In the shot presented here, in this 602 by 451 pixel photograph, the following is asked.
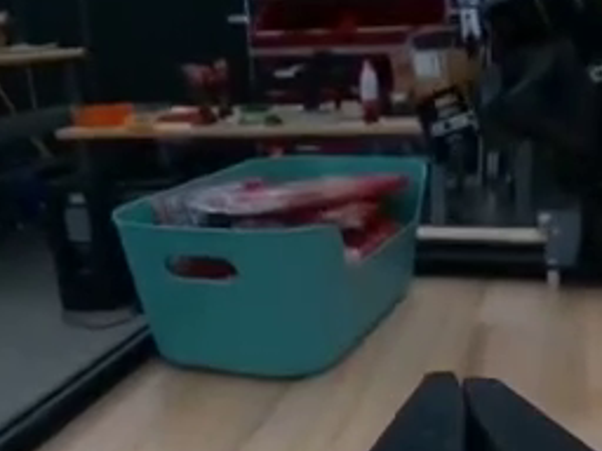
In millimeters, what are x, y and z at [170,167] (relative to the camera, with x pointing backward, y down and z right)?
(-3246, -230, -522)

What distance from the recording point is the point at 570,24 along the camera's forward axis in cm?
57.5

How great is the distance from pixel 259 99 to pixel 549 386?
3.096 meters

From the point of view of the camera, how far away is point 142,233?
21.89 inches

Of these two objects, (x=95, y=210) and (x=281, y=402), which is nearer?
(x=281, y=402)

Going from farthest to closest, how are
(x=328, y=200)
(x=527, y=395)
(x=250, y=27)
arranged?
(x=250, y=27) > (x=328, y=200) > (x=527, y=395)

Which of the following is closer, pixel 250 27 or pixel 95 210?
pixel 95 210

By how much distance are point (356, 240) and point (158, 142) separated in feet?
8.487

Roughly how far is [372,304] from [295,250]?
117 millimetres

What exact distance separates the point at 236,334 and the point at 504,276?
314 mm

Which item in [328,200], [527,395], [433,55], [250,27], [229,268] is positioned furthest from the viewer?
[250,27]

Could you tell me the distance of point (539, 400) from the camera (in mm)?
493

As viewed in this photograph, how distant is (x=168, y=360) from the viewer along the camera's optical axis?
23.73 inches

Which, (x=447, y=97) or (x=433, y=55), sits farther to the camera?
(x=433, y=55)

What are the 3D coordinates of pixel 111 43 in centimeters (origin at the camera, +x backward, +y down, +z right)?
(-442.6, -99.0, -101.8)

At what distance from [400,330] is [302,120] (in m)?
2.553

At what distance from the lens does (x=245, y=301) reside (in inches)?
20.99

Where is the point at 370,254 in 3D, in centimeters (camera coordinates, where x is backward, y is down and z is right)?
(-58.8, 2.3, 5.5)

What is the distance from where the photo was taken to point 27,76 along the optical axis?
412.4cm

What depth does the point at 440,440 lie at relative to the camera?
3.13 inches

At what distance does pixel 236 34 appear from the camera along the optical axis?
432.5cm

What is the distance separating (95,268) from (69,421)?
2.699 metres

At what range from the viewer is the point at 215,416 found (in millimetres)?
514
